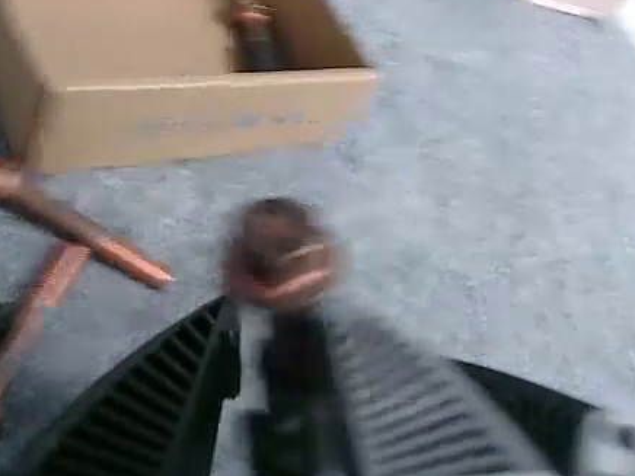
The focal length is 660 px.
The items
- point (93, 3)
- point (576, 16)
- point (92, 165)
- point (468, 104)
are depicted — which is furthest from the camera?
point (576, 16)

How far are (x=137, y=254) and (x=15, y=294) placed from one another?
4.0 centimetres

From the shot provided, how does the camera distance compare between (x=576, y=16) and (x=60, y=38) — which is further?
(x=576, y=16)

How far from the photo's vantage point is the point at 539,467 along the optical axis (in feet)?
0.272

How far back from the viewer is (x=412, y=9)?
0.391 m

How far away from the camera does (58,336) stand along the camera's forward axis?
0.643 ft

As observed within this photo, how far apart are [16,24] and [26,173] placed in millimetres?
49

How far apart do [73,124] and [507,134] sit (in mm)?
250

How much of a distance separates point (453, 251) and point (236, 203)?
0.108 meters

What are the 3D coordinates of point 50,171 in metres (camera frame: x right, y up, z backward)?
(-0.092, 0.023, -0.221)

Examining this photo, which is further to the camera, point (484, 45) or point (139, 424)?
point (484, 45)

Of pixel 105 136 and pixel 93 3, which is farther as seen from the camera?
pixel 93 3

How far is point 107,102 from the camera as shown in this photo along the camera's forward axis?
0.692 ft

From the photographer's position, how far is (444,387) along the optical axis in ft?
0.319

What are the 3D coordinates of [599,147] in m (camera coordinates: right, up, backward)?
(0.174, 0.056, -0.418)

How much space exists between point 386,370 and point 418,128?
0.251 metres

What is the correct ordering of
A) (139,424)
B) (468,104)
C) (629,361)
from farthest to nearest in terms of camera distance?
(468,104), (629,361), (139,424)

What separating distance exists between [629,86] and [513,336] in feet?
0.912

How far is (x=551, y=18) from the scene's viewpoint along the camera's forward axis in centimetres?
47.8

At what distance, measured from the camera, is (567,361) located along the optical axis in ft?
1.008

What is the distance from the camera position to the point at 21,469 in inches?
3.27

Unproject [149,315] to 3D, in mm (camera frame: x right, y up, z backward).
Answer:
(-55, -25, -214)

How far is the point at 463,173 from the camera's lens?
1.105ft
